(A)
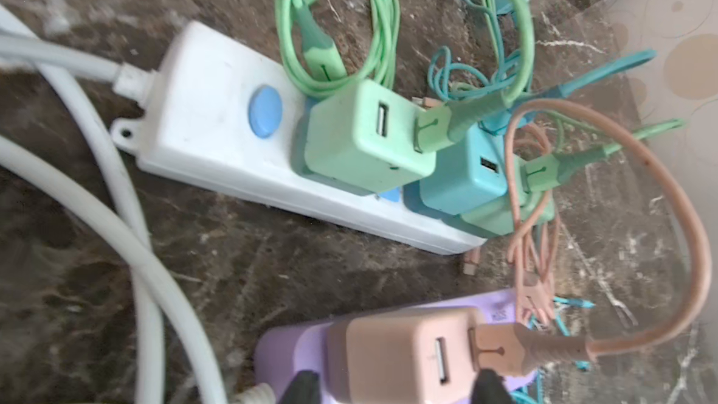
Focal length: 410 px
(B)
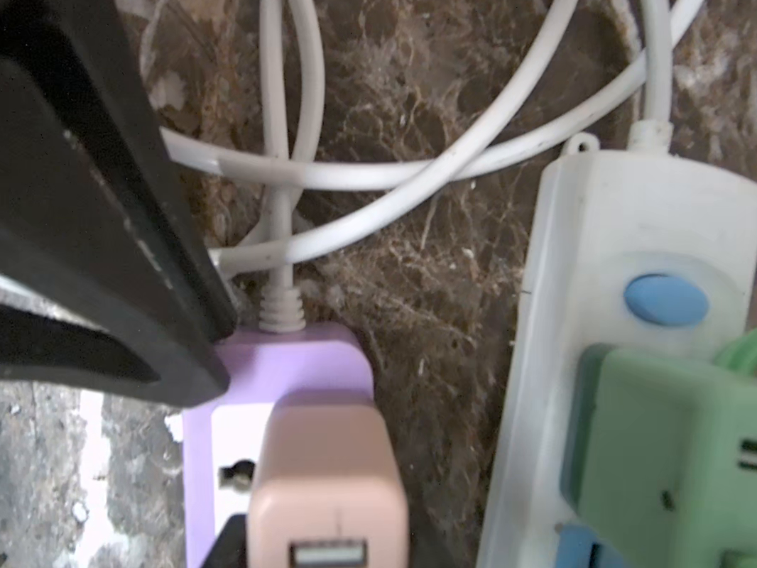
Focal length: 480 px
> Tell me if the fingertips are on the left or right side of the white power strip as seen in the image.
Left
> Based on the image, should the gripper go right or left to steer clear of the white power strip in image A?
Right
